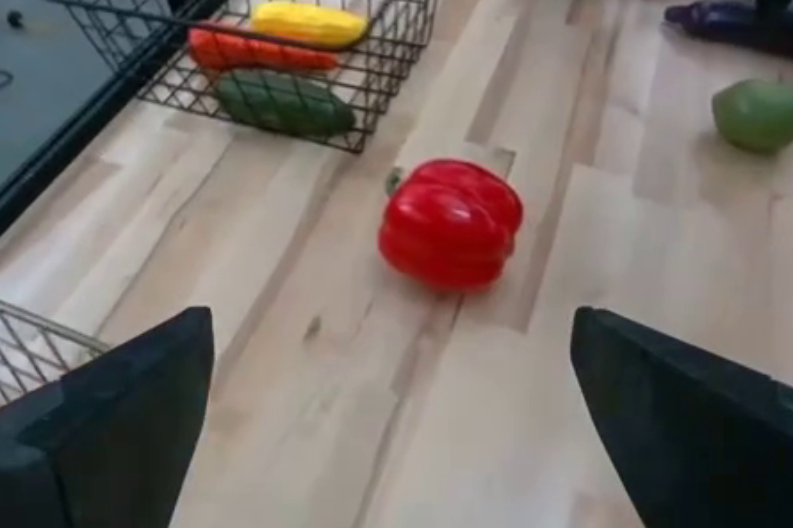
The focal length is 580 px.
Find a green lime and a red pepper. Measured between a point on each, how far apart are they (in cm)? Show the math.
Green lime: pixel (763, 111), depth ≈ 40.9 cm
Red pepper: pixel (455, 213), depth ≈ 34.1 cm
Gap in the image plane ≈ 24.7 cm
Depth gap = 40.9 − 34.1 = 6.8 cm
Straight-line distance = √(gap in the image plane² + depth gap²) = √(24.7² + 6.8²) = 25.6 cm
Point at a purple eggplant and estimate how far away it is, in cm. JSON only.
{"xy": [720, 20], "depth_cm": 50.1}
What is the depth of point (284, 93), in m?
0.483
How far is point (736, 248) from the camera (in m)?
0.380
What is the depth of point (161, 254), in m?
0.434
